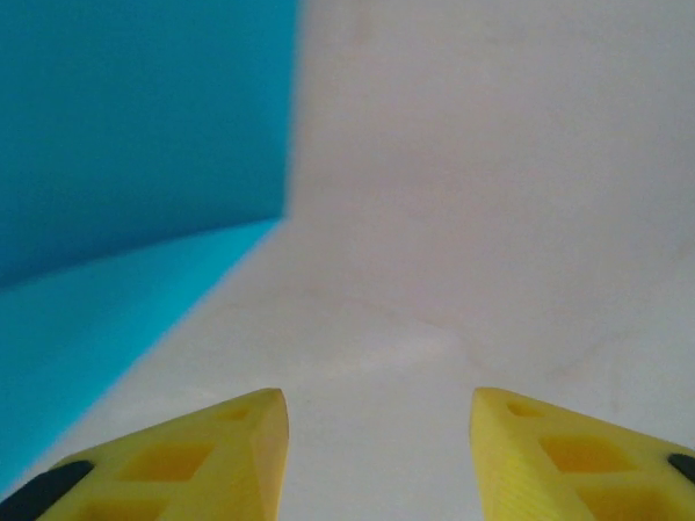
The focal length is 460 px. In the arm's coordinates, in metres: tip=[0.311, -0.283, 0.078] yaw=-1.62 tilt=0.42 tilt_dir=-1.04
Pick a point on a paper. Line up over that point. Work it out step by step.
Paper: pixel (128, 172)
Where the gripper would land: (312, 313)
Gap right in the picture ≈ -0.048 m
Gap up in the picture ≈ 0.047 m
Picture right, in the arm's axes = (cos(yaw), sin(yaw)) = (cos(-1.62), sin(-1.62)) = (-0.049, -0.999)
Picture up, in the arm's axes = (-sin(yaw), cos(yaw)) = (0.999, -0.049)
Move = gap right × picture right + gap up × picture up = -0.048 × (-0.049, -0.999) + 0.047 × (0.999, -0.049) = (0.049, 0.046) m
New position = tip + move = (0.311, -0.283) + (0.049, 0.046) = (0.360, -0.237) m
Length of the move = √(0.049² + 0.046²) = 0.067 m
Already lined up (within 0.02 m)? 0.067 ≥ 0.02, so no
